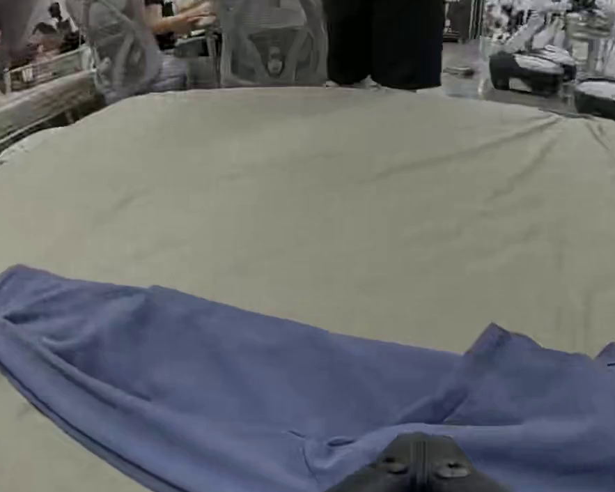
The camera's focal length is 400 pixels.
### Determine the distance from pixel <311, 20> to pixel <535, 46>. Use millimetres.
2923

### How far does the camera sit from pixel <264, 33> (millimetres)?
1355

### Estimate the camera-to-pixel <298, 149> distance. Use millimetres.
672

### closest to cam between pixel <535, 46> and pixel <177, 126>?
pixel <177, 126>

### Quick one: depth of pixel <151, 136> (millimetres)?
876

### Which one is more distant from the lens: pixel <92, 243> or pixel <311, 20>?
pixel <311, 20>

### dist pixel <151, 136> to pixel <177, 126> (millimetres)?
69

